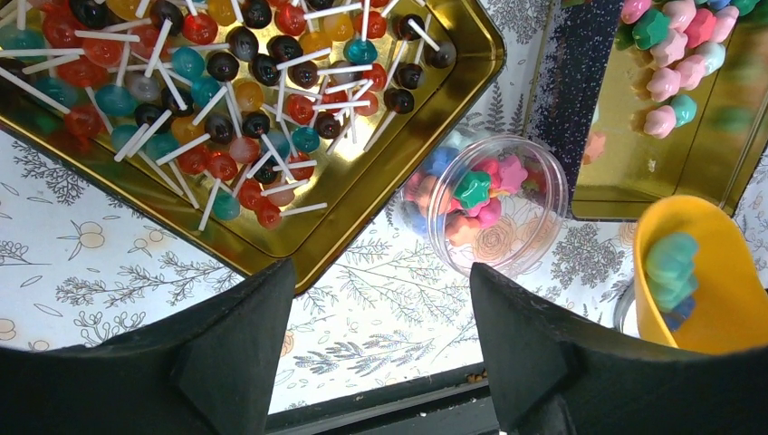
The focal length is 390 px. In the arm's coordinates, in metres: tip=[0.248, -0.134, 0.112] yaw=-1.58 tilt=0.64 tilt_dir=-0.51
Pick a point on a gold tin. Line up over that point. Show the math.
Gold tin: at (360, 177)
Spot straight below the gripper: (341, 220)
Error right in the picture ≈ 0.021 m
Error up in the picture ≈ 0.015 m
Picture right, in the arm's axes = (cos(yaw), sin(yaw)) = (cos(-1.58), sin(-1.58)) = (-0.009, -1.000)
Picture up, in the arm's axes = (-sin(yaw), cos(yaw)) = (1.000, -0.009)
Move = error right × picture right + error up × picture up = 0.021 × (-0.009, -1.000) + 0.015 × (1.000, -0.009) = (0.015, -0.021) m
New position = tip + move = (0.248, -0.134) + (0.015, -0.021) = (0.263, -0.155) m
Length of the move = √(0.015² + (-0.021)²) = 0.026 m
Lined up before the move (within 0.02 m)? 0.026 ≥ 0.02, so no
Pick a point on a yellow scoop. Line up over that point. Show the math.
Yellow scoop: at (724, 328)
Spot straight below the gripper: (341, 220)
Error right in the picture ≈ 0.174 m
Error up in the picture ≈ -0.047 m
Picture right, in the arm's axes = (cos(yaw), sin(yaw)) = (cos(-1.58), sin(-1.58)) = (-0.009, -1.000)
Picture up, in the arm's axes = (-sin(yaw), cos(yaw)) = (1.000, -0.009)
Move = error right × picture right + error up × picture up = 0.174 × (-0.009, -1.000) + (-0.047) × (1.000, -0.009) = (-0.049, -0.174) m
New position = tip + move = (0.248, -0.134) + (-0.049, -0.174) = (0.199, -0.308) m
Length of the move = √((-0.049)² + (-0.174)²) = 0.181 m
Lined up before the move (within 0.02 m)? 0.181 ≥ 0.02, so no
